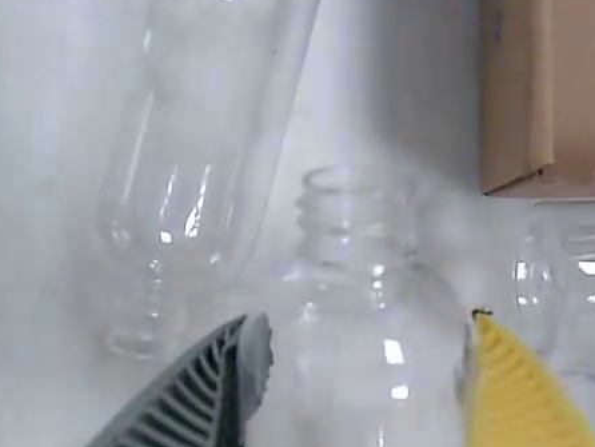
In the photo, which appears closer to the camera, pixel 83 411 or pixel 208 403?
pixel 208 403

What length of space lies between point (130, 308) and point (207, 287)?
24 millimetres

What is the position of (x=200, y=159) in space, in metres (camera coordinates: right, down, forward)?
(-0.029, -0.019, 0.186)

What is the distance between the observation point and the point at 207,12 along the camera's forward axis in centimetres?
19.1

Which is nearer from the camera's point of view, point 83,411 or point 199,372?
point 199,372

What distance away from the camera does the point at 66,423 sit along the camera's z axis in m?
0.182

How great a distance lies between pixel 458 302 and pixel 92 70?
13.2 centimetres

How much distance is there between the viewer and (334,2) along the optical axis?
188 millimetres

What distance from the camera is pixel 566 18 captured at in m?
0.174

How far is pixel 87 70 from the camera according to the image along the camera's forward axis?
0.631 ft

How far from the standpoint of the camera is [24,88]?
7.62 inches

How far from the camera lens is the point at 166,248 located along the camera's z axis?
0.184 metres

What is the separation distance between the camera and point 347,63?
0.608ft

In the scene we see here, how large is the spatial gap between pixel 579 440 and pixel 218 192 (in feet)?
0.410

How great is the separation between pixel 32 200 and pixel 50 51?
4.7 centimetres

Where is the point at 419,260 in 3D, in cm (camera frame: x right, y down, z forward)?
(3.6, 1.1, 17.5)

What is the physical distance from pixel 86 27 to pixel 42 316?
90mm

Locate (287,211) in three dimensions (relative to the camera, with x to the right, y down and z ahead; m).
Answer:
(-0.003, -0.004, 0.182)

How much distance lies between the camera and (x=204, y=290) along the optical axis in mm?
182

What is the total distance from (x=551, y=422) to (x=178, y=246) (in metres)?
0.122

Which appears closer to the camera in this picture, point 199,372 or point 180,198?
point 199,372
